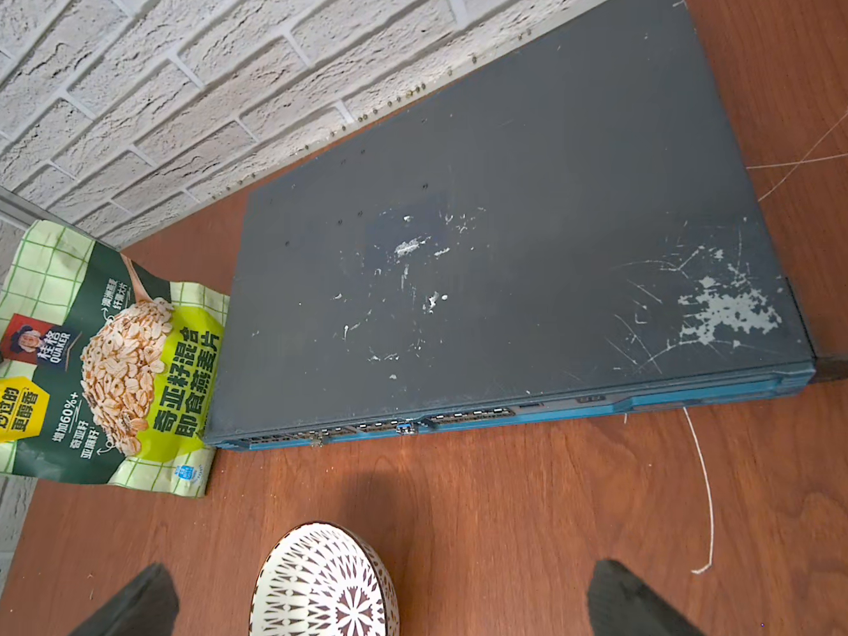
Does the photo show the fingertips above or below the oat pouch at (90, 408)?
Below.

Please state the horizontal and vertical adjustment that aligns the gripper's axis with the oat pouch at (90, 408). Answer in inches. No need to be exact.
11 inches left, 6 inches down.

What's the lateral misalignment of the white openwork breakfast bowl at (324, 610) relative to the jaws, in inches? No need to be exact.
2 inches left.

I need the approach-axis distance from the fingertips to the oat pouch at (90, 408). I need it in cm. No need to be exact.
27 centimetres.

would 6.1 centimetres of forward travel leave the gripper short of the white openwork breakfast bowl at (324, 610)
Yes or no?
Yes.

